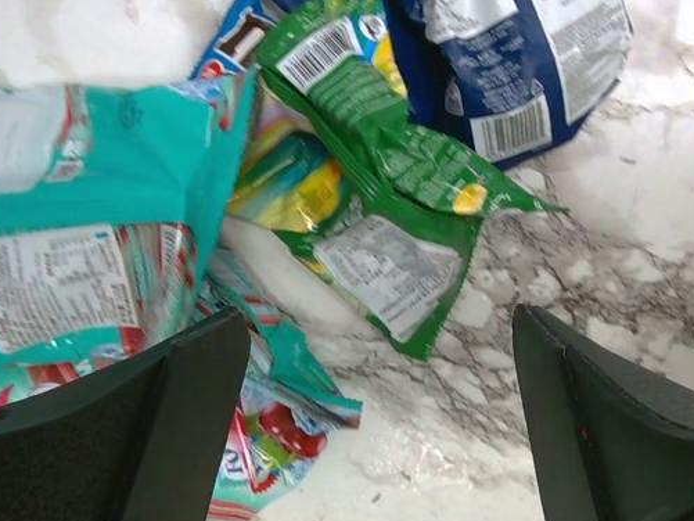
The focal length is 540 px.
1. Lateral avoidance of the bag at x=546, y=28: which direction should the gripper move?
left
2. Reply with right or left: which side of the green packet at x=373, y=173 is the bag at x=546, y=28 on in the image?
right
3. In the picture, does the path from the green packet at x=373, y=173 to the bag at x=546, y=28 go down or up?
up
